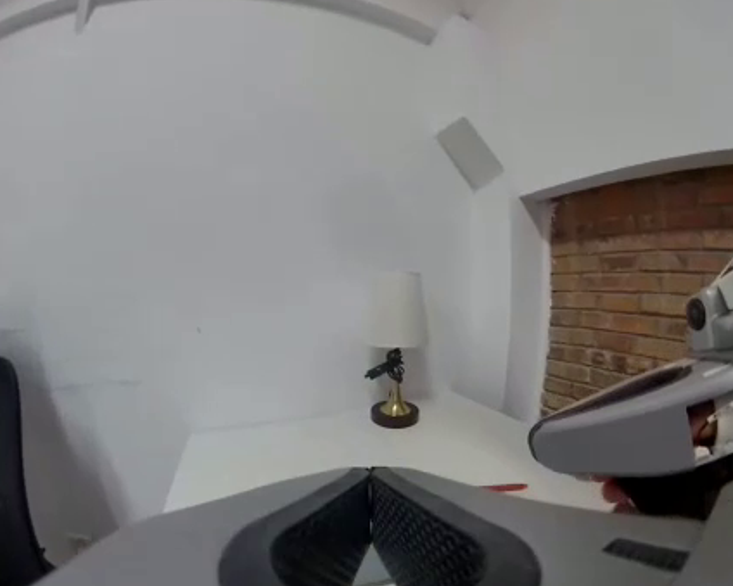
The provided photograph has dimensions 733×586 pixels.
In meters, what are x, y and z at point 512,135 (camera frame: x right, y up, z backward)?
(0.512, 0.579, -0.812)

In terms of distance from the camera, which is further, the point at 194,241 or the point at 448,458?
the point at 194,241

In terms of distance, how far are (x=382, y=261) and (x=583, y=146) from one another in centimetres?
69.4

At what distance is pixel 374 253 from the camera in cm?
76.6

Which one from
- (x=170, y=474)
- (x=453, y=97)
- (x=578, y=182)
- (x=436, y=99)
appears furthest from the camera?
(x=436, y=99)

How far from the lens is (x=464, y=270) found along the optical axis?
0.896 meters

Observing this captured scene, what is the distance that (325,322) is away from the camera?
699 millimetres

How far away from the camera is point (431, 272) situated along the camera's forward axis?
2.750ft

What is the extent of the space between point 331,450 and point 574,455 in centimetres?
52.9

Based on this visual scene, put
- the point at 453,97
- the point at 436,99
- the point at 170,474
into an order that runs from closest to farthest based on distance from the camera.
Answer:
the point at 170,474 < the point at 453,97 < the point at 436,99

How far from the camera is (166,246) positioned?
1.831 feet

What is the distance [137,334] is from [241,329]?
26.7cm

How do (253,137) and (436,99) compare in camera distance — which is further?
(436,99)

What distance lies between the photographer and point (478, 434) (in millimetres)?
537

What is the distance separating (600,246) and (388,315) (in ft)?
2.405

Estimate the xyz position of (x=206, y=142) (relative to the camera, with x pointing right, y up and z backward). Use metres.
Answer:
(-0.419, 0.412, -0.601)

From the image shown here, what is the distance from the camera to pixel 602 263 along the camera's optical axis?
0.666 metres

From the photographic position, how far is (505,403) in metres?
0.765

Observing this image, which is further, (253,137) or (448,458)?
(253,137)

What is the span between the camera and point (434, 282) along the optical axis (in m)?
0.844

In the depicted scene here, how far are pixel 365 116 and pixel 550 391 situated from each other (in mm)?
1134

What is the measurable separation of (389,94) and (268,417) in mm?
1100

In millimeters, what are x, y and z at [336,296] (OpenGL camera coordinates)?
(-83, -9, -715)
